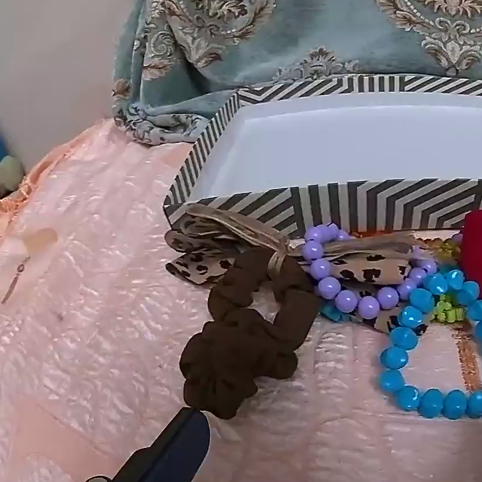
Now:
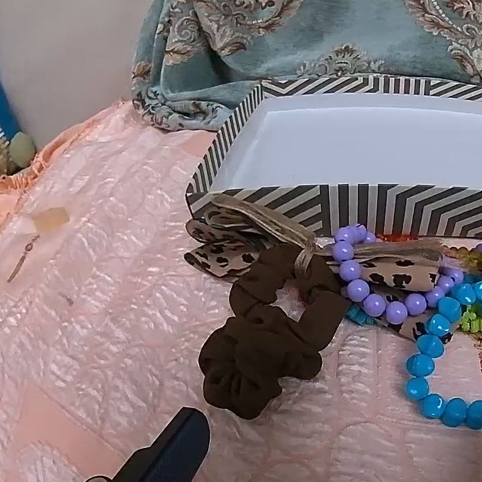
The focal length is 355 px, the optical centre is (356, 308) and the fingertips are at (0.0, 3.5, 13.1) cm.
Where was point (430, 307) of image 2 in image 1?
[403, 300]
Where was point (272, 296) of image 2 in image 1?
[248, 299]
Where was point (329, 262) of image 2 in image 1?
[300, 262]
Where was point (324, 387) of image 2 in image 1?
[301, 385]
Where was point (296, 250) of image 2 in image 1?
[269, 253]
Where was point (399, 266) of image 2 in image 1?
[369, 261]
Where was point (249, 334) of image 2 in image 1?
[225, 337]
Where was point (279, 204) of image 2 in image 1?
[253, 210]
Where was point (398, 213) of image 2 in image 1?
[370, 209]
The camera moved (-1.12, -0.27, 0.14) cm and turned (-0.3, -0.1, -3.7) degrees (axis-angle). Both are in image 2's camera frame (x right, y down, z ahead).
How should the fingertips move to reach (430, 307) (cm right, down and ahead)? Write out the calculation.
Match in image 1: (403, 300)
Lens distortion: small
Corrected for the turn = (403, 300) rotated by (0.3, 0.1, 3.7) degrees = (404, 301)
Disparity in x = 404 - 430 = -26 px
Pixels from centre = 404 - 356 = 48 px
Depth = (focal length * move right - pixels from centre * move ahead) / disparity = (355 * (-1.12) - 48 * 0.14) / (-26) = (-397.6 - 6.72) / (-26) = -404.32 / (-26) = 15.6 cm
Right of the camera = (x - centre x) * depth / focal length = (430 - 356) * 15.6 / 355 = 3.3 cm
Down from the camera = (y - centre y) * depth / focal length = (307 - 308) * 15.6 / 355 = 0.0 cm
From the fingertips = (right, down, depth) - fingertips = (3.3, 0.0, 15.6) - (0.0, 3.5, 13.1) = (3.3, -3.5, 2.5) cm
Between the fingers? no
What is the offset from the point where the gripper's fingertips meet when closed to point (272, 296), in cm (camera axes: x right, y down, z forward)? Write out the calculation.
Match in image 1: (248, 299)
Lens distortion: too large to triangulate
Depth by eye ≈ 15.4 cm
Right of the camera = (x - centre x) * depth / focal length = (272 - 356) * 15.4 / 355 = -3.6 cm
Down from the camera = (y - centre y) * depth / focal length = (296 - 308) * 15.4 / 355 = -0.5 cm
From the fingertips = (right, down, depth) - fingertips = (-3.6, -0.5, 15.4) - (0.0, 3.5, 13.1) = (-3.6, -4.0, 2.3) cm
Between the fingers? no
